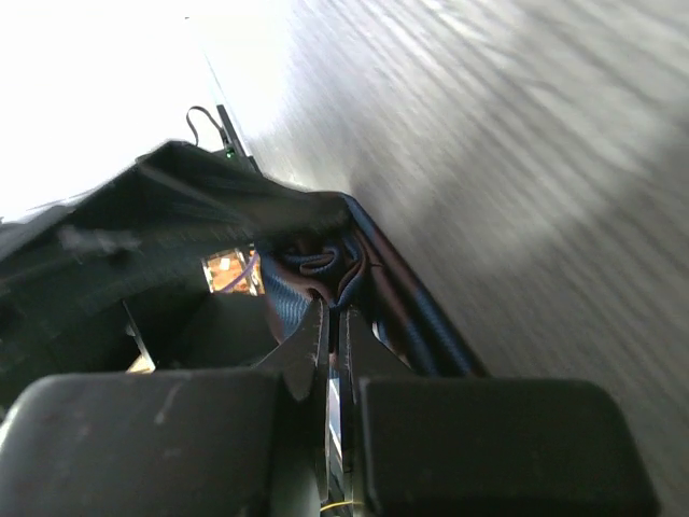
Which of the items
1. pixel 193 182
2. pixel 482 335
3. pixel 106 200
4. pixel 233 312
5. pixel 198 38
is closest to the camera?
pixel 482 335

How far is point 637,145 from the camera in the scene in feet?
0.163

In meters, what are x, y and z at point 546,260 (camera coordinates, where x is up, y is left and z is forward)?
(0.000, -0.034, 0.072)

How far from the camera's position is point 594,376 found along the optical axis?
0.071 m

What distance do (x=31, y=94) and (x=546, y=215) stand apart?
2.942ft

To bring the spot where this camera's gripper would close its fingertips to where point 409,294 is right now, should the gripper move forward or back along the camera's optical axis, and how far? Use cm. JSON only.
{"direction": "back", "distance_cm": 1.9}

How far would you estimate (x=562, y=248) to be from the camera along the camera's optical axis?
0.067 m

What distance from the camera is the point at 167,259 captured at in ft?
0.447

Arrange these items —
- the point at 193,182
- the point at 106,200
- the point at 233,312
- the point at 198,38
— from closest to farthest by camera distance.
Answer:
the point at 106,200
the point at 193,182
the point at 233,312
the point at 198,38

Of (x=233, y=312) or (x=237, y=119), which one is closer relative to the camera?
(x=233, y=312)

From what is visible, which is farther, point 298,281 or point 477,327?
point 298,281

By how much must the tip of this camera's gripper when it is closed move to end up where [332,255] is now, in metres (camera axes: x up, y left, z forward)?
(0.019, 0.002, 0.002)

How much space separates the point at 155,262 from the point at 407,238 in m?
0.080

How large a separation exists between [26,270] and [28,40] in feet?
2.539

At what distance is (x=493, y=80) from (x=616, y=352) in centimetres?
4.7

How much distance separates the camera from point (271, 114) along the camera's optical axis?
25.7 centimetres

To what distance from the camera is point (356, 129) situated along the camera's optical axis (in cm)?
13.4

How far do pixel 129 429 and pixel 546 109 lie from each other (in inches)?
2.52

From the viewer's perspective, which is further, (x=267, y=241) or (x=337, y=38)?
(x=267, y=241)

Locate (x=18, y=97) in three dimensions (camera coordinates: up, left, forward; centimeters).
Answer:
(27.2, 55.5, 70.8)

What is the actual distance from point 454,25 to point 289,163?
0.643ft

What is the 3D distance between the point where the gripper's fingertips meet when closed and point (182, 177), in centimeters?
8.0

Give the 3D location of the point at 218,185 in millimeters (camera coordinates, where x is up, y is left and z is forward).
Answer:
(28, 50, 164)

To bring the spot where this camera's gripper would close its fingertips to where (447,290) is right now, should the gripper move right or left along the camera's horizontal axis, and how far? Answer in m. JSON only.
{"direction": "right", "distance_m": 0.030}

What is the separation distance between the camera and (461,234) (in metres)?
0.096

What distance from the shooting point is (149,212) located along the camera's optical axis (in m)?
0.150

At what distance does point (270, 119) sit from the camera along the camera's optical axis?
10.51 inches
